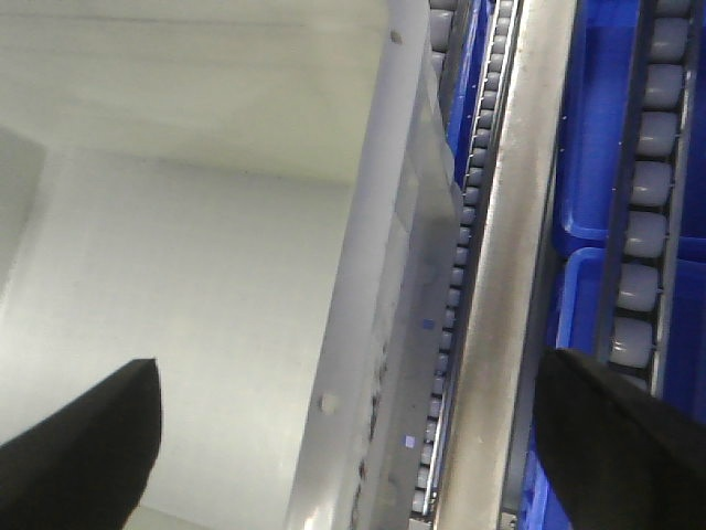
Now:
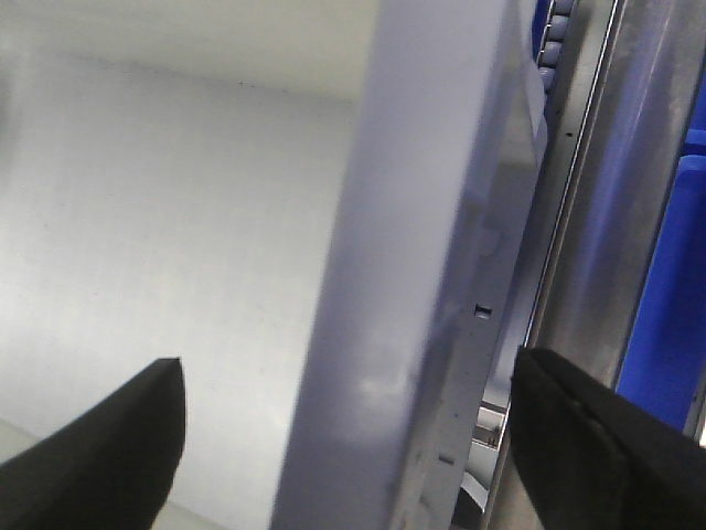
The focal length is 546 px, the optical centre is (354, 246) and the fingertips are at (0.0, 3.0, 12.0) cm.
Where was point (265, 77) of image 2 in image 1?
[266, 164]
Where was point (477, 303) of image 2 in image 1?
[422, 319]
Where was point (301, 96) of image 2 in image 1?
[290, 179]
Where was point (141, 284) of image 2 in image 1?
[156, 327]
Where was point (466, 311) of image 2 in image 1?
[414, 327]
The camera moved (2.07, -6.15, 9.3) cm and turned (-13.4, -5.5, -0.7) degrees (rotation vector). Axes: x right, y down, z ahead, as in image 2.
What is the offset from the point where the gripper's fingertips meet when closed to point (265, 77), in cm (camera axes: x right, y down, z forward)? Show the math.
In image 1: (266, 164)
Lens distortion: small
With the camera's turn undone = (266, 164) rotated by (13.4, 5.5, 0.7) degrees = (317, 27)
Shift in x = 317 - 265 = 52 px
Pixels from centre = 317 - 354 = -37 px
Depth = (focal length * move right - pixels from centre * move ahead) / shift = (546 * 2.07 - (-37) * 9.3) / 52 = (1130.22 - (-344.1)) / 52 = 1474.32 / 52 = 28.4 cm
Right of the camera = (x - centre x) * depth / focal length = (265 - 354) * 28.4 / 546 = -4.6 cm
Down from the camera = (y - centre y) * depth / focal length = (77 - 246) * 28.4 / 546 = -8.8 cm
Offset = (right, down, depth) - fingertips = (-4.6, -8.8, 28.4) - (0.0, 3.0, 12.0) = (-4.6, -11.8, 16.4) cm
Between the fingers? no
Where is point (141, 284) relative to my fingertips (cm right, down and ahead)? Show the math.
In image 1: (156, 327)
Lens distortion: small
With the camera's turn undone = (156, 327) rotated by (13.4, 5.5, 0.7) degrees = (215, 196)
Shift in y = 196 - 284 = -88 px
Pixels from centre = 196 - 246 = -50 px
Depth = (focal length * move down - pixels from centre * move ahead) / shift = (546 * (-6.15) - (-50) * 9.3) / (-88) = (-3357.9 - (-465)) / (-88) = -2892.9 / (-88) = 32.9 cm
Right of the camera = (x - centre x) * depth / focal length = (141 - 354) * 32.9 / 546 = -12.8 cm
Down from the camera = (y - centre y) * depth / focal length = (284 - 246) * 32.9 / 546 = 2.3 cm
Offset = (right, down, depth) - fingertips = (-12.8, 2.3, 32.9) - (0.0, 3.0, 12.0) = (-12.8, -0.7, 20.9) cm
Between the fingers? no
